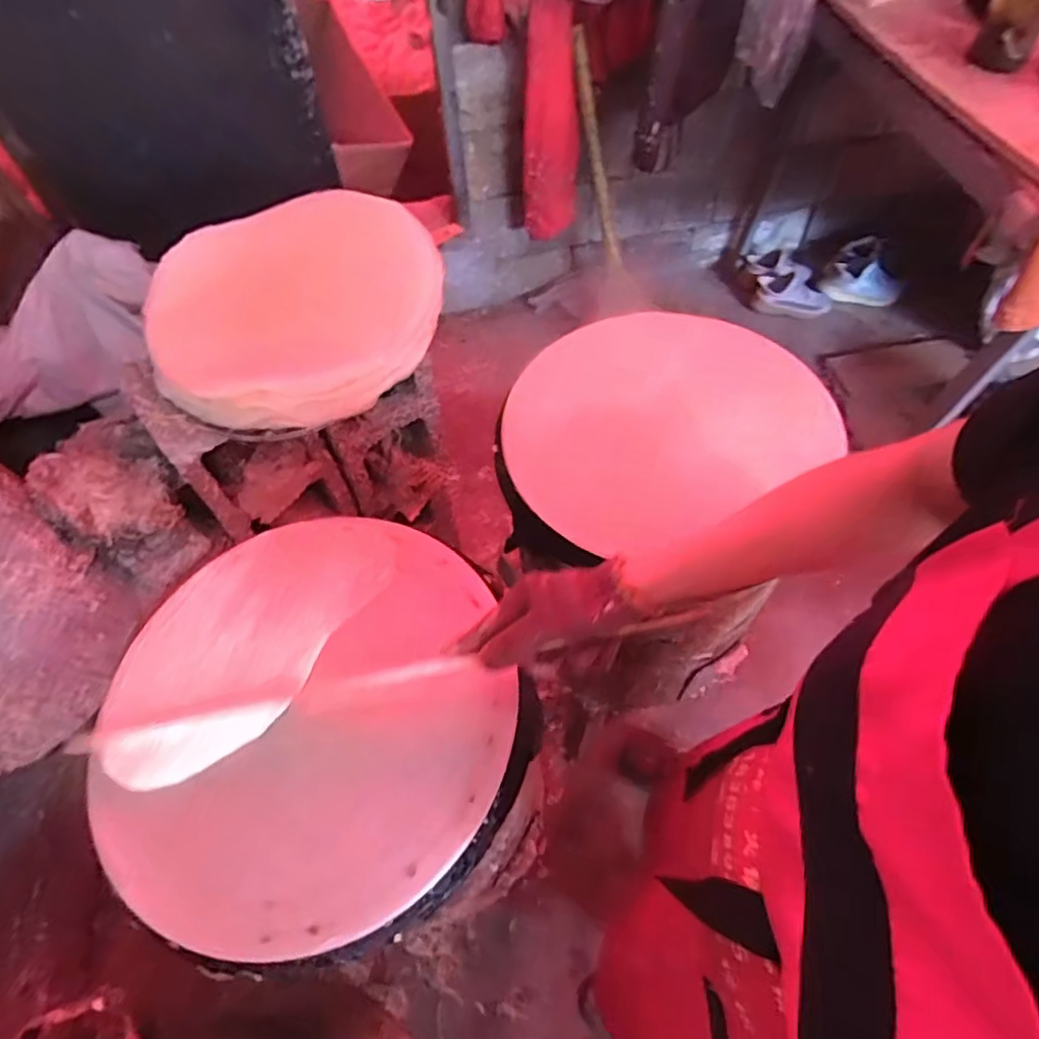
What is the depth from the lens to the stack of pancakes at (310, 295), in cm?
79.4
